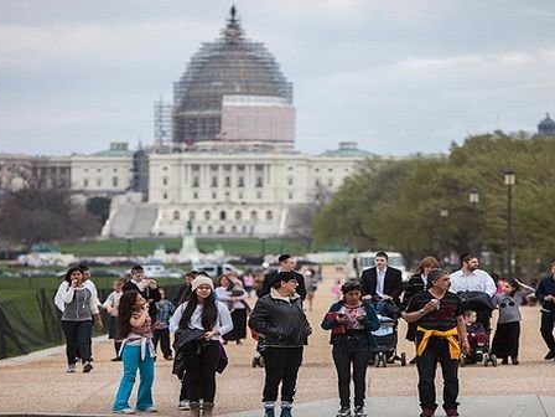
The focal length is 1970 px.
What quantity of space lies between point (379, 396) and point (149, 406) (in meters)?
2.80

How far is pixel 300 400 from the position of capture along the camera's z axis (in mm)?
22984

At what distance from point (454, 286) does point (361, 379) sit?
232 inches

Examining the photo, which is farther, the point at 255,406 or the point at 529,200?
the point at 529,200

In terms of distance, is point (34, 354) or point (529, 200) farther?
point (529, 200)

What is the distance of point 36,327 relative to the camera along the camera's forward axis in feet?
150

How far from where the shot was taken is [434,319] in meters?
20.4

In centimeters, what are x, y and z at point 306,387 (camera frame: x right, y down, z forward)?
(36, 224, 2464)

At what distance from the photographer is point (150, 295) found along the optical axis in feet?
97.7

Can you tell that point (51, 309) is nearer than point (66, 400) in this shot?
No

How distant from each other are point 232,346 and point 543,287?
10128mm

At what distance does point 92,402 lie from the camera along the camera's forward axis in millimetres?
22674

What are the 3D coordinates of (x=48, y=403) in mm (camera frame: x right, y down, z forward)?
(-2593, 2214, 22449)

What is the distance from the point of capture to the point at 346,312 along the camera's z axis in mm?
20786

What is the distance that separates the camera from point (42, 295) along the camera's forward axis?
4384 centimetres

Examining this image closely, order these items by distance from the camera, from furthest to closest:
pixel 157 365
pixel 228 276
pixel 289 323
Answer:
pixel 228 276 > pixel 157 365 > pixel 289 323

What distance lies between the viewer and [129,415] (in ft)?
69.9

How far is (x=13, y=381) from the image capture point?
26.1 metres

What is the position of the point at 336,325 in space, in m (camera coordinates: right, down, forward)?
(0.62, 1.23, 20.74)

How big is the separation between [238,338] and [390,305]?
10.2 metres

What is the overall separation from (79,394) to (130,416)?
262cm

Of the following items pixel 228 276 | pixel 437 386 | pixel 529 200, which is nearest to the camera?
pixel 437 386

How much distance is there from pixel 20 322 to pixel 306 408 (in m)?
21.1
